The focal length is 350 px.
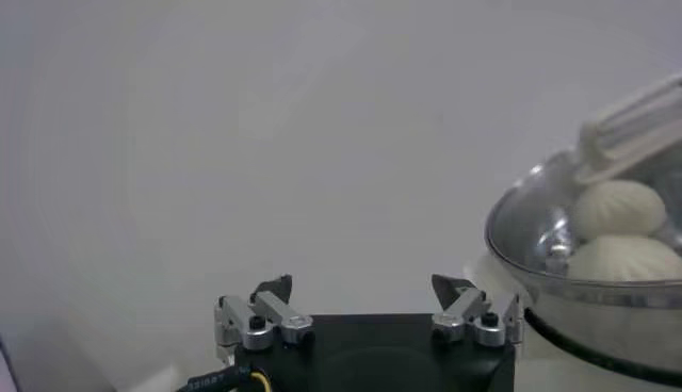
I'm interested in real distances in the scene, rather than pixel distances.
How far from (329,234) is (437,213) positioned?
0.189 metres

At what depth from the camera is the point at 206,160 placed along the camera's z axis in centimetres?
60.5

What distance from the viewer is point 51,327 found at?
0.685m

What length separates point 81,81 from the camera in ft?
1.937

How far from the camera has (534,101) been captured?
21.78 inches

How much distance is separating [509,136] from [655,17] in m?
0.260

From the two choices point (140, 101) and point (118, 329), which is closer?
point (140, 101)

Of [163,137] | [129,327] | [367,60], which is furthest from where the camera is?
[129,327]

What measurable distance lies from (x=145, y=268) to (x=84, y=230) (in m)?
0.132

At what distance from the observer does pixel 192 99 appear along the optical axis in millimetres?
587

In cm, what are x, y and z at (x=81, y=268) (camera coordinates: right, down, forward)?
(-49.9, 13.2, 65.8)

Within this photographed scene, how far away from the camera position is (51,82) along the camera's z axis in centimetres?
59.3

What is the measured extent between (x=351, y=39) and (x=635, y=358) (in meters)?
0.517

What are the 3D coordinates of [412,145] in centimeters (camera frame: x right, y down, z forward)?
(11.3, -8.9, 57.9)

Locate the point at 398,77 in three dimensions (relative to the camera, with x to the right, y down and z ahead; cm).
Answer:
(8.6, -19.5, 56.0)

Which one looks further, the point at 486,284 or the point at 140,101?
the point at 140,101

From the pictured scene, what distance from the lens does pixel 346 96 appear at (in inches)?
22.48

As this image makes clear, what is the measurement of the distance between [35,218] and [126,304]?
0.227 m

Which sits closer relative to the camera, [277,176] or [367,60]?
[367,60]

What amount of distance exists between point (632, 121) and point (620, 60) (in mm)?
247

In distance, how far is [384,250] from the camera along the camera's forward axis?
616mm

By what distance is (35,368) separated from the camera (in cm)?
70.4

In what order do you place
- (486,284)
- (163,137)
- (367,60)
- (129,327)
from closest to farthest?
(486,284)
(367,60)
(163,137)
(129,327)
